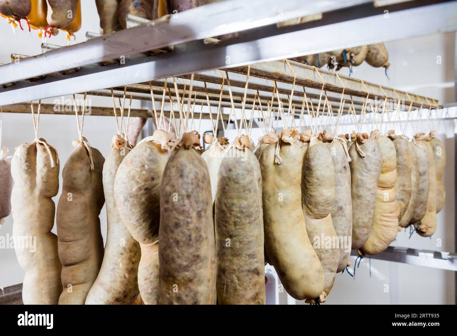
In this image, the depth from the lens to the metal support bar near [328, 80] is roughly 100.8 centimetres.
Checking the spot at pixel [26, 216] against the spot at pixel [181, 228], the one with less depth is the spot at pixel [181, 228].
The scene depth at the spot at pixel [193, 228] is 66.7 centimetres.
